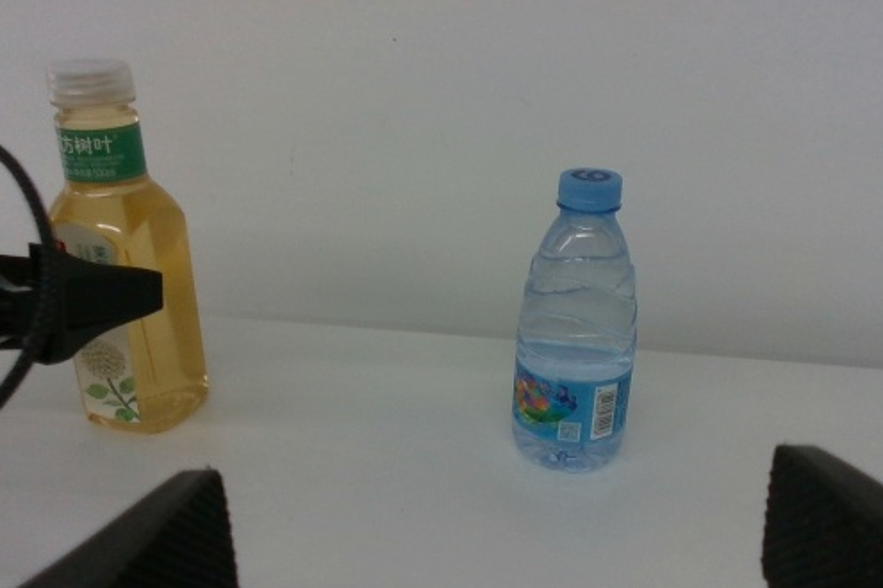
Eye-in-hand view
Someone meant to say 'the right one' of the bottle @ (116, 214) and the blue cap @ (587, 186), as the camera sees them, but said 'the left one' by mistake. Which did they intend, the bottle @ (116, 214) or the blue cap @ (587, 186)? Answer: the blue cap
A hand reaching in from which edge of the photo is more likely to knock the blue cap @ (587, 186), left or right? Answer: right
